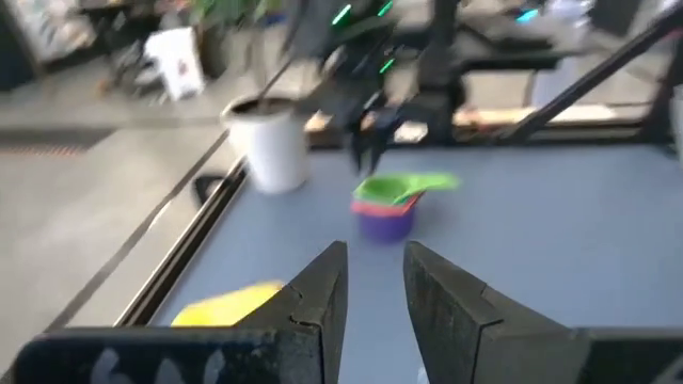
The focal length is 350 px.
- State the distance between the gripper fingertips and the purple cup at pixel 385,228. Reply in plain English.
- Straight-line range from the fingertips to the purple cup at pixel 385,228: 13.5 inches.
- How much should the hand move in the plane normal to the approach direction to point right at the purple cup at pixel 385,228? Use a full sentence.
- To line the gripper up with the purple cup at pixel 385,228 in its own frame, it should move 1.7 inches right and 5.5 inches down.
